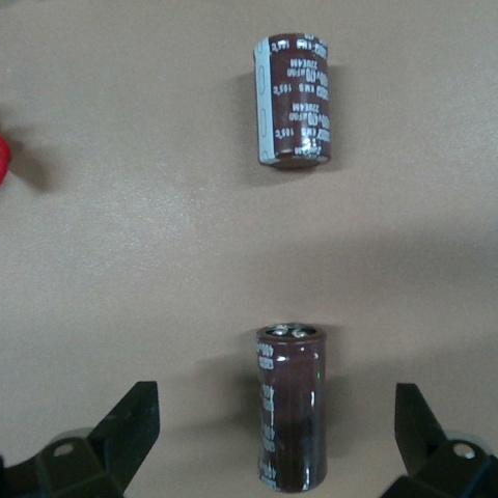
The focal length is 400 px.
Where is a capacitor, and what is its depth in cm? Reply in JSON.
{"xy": [291, 414], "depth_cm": 15.7}
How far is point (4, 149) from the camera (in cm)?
16.8
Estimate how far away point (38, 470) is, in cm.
9.7
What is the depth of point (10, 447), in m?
0.18
